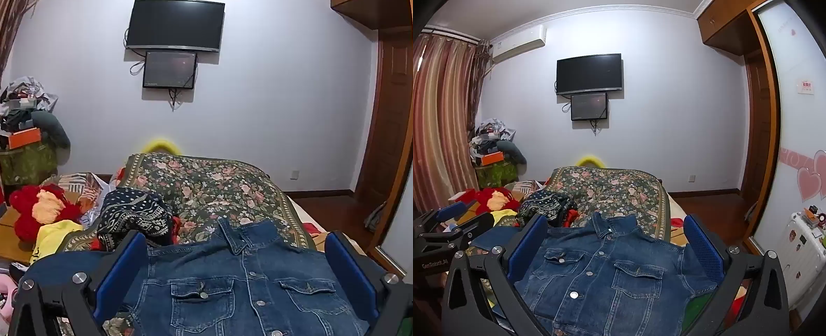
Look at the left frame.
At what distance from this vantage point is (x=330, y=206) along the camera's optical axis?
184.1 cm

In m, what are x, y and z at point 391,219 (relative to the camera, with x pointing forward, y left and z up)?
(0.957, -1.169, -0.330)

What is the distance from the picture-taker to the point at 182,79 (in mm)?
1448

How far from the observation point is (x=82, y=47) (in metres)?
1.291

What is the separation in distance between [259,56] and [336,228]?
5.031 ft

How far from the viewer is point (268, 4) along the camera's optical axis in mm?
1348

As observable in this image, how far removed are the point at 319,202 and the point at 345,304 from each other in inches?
74.43

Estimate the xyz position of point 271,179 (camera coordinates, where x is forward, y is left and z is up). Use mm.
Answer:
(1909, -596, -105)

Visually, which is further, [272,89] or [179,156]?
[272,89]

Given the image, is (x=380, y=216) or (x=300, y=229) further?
(x=380, y=216)

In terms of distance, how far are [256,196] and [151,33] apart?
4.361 feet

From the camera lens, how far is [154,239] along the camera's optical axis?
483 mm

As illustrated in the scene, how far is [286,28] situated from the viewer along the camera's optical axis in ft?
4.721

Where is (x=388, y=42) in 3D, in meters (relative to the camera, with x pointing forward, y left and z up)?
(1.280, -1.748, 1.294)

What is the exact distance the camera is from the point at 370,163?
1.759 m

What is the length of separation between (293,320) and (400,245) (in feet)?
4.142

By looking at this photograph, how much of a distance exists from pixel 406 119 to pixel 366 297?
2.097 m

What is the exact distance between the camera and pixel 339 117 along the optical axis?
1781mm

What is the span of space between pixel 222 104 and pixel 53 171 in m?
1.523

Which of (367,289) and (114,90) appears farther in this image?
(114,90)

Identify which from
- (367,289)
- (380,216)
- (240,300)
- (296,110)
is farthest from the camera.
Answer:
(296,110)

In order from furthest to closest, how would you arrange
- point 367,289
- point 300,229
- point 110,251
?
point 300,229 → point 110,251 → point 367,289

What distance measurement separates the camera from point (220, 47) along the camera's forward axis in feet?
4.625
